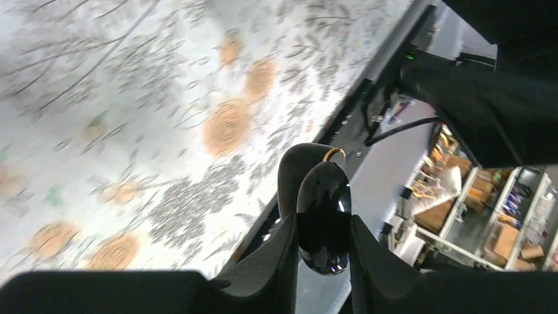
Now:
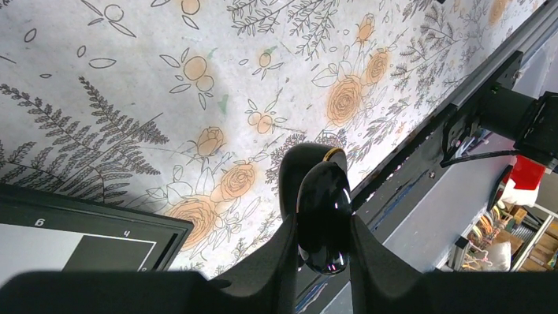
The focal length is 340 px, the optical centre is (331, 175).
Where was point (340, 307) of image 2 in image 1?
hidden
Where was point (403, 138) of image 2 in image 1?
[315, 134]
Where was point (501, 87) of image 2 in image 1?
[417, 50]
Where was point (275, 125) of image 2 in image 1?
[142, 188]
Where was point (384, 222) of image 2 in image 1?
hidden
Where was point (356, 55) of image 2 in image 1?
[228, 79]
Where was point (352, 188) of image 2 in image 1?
[268, 200]
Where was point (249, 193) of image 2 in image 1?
[136, 259]
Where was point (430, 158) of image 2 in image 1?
[354, 138]
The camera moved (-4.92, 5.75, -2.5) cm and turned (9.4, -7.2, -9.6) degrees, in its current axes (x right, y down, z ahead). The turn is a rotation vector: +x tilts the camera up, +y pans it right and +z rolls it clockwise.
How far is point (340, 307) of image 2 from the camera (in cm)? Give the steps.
Same point in image 1: hidden, so can't triangulate
Depth ≈ 47.6 cm
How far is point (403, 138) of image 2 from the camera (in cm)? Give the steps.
Same point in image 1: (315, 134)
Lens distortion: small
Corrected for the turn = (315, 134) rotated by (-9.4, 7.2, 9.6) degrees = (360, 191)
Parallax in y = 191 - 138 = 53 px
Pixels from centre = 191 - 175 = 16 px
Depth = (focal length · move down - pixels from centre · move ahead) / parallax = (340 · 5.75 - 16 · (-2.5)) / 53 = (1955 - (-40)) / 53 = 1995 / 53 = 37.6 cm
